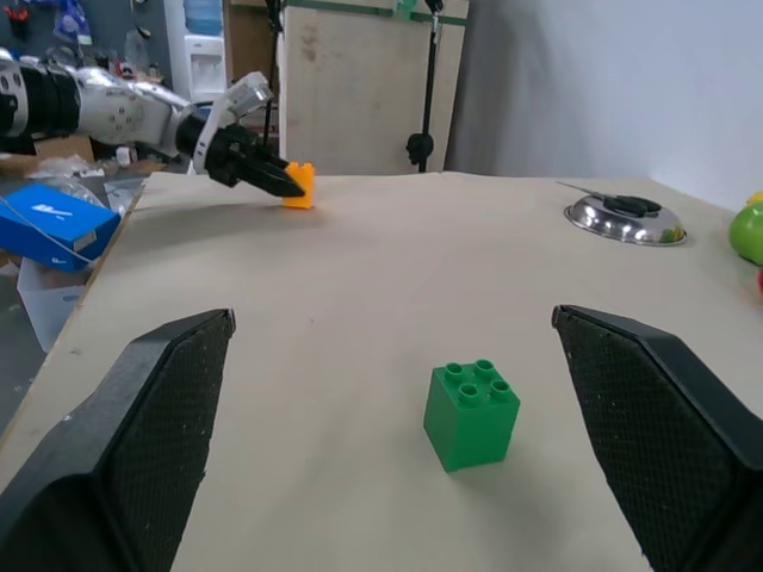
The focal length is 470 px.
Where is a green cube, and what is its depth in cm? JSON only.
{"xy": [472, 405], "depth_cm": 20.9}
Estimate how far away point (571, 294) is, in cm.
39.5
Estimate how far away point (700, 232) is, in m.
0.580
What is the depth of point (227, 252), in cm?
41.2
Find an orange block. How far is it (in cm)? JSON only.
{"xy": [303, 173], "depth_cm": 50.3}
